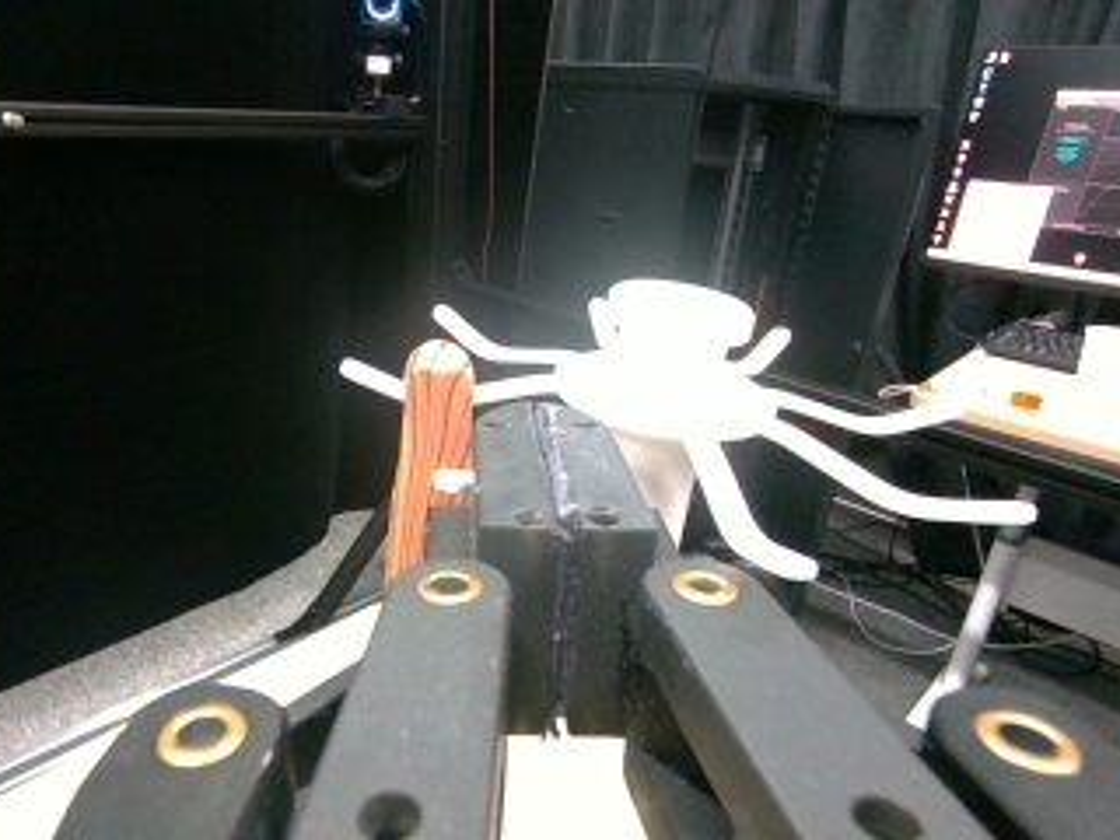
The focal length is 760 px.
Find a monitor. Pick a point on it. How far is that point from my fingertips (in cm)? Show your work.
Where the fingertips would meet: at (528, 463), depth ≈ 11.2 cm
Monitor: at (1072, 197), depth ≈ 120.6 cm
Forward = object depth − fingertip depth = 120.6 − 11.2 = 109.4 cm
Right of the fingertips ≈ 95.8 cm
Down from the fingertips ≈ -36.1 cm
Straight-line distance = √(forward² + right² + down²) = √(109.4² + 95.8² + (-36.1)²) = 149.8 cm
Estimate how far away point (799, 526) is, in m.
1.722
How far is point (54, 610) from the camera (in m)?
1.255
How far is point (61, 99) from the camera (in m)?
1.019
